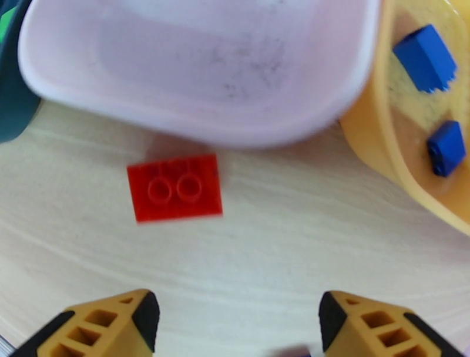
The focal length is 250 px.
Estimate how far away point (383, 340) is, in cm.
5.6
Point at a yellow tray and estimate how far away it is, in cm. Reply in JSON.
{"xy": [375, 146], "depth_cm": 9.4}
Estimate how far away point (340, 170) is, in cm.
14.8
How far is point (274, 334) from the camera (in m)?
0.170
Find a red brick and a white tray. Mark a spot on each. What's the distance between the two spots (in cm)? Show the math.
Red brick: pixel (174, 188), depth ~ 12.4 cm
White tray: pixel (235, 137), depth ~ 7.6 cm
Gap across the image ~ 3.6 cm
Depth gap = 12.4 - 7.6 = 4.8 cm
Total distance = sqrt(gap across the image**2 + depth gap**2) = sqrt(3.6**2 + 4.8**2) = 6.0 cm
